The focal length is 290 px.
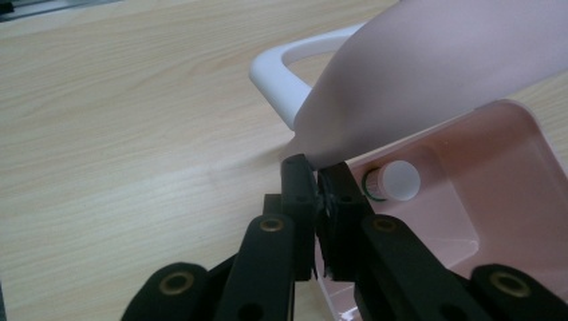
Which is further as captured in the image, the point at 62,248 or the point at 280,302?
the point at 62,248

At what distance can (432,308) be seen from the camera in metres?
0.048

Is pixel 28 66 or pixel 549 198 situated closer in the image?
pixel 549 198

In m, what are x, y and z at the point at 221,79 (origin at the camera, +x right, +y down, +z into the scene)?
(-0.074, -0.097, 0.345)

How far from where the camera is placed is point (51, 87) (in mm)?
319

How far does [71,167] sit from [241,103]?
0.195m

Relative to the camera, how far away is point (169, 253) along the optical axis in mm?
304

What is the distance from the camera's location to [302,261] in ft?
0.266

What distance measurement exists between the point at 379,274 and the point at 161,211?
29.2 centimetres

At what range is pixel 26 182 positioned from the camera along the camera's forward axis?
300 millimetres

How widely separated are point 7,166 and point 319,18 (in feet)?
1.282

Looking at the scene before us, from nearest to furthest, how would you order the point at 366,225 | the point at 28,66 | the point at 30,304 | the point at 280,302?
1. the point at 280,302
2. the point at 366,225
3. the point at 30,304
4. the point at 28,66

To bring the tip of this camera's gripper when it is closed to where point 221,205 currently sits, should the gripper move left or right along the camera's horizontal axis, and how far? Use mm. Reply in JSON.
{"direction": "left", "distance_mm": 78}

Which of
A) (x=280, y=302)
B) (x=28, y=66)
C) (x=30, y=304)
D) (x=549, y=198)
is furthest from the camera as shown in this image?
(x=28, y=66)

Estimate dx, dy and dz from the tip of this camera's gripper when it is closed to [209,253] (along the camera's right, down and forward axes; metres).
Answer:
(-0.089, 0.091, 0.195)

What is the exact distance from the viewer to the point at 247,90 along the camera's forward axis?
34.6cm

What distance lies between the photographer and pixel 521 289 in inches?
2.16

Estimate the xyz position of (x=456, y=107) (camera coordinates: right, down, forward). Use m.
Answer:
(0.038, -0.012, 0.063)

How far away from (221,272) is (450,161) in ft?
1.157

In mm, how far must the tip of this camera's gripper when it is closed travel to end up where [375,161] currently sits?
245

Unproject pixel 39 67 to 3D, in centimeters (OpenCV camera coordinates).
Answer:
(-27.3, -10.4, 32.2)

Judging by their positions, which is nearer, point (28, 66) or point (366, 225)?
point (366, 225)

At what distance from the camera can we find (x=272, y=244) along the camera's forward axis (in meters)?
0.066

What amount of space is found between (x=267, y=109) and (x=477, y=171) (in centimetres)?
24.6

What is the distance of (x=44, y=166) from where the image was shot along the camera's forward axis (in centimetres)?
30.4

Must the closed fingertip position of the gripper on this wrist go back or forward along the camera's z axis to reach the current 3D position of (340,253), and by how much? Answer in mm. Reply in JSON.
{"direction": "back", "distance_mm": 32}

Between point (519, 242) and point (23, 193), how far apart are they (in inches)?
20.20
